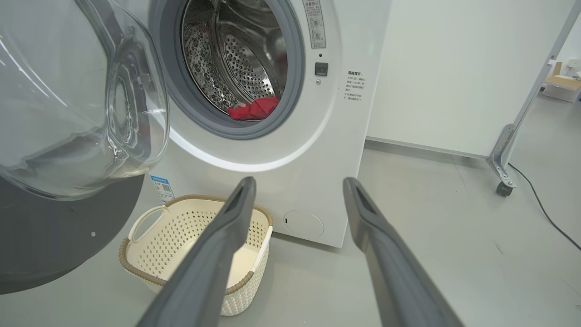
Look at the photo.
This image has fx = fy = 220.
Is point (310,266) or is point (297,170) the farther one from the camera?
point (310,266)
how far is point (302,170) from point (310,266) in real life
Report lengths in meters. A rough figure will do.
0.26 meters
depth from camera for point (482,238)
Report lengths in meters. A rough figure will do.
0.63 meters
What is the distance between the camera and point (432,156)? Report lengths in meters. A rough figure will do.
1.02 meters
